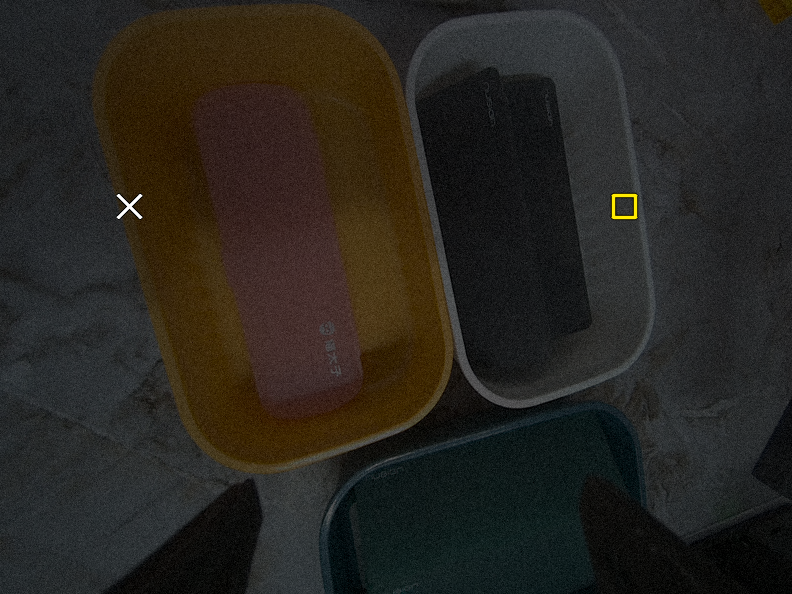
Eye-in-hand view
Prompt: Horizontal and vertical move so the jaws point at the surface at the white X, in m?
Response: 0.153 m to the left / 0.054 m up

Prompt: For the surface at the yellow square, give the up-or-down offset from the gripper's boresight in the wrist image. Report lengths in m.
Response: 0.038 m up

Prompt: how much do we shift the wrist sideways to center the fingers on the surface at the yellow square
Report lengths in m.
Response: 0.158 m to the right

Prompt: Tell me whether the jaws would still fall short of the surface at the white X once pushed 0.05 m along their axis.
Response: yes

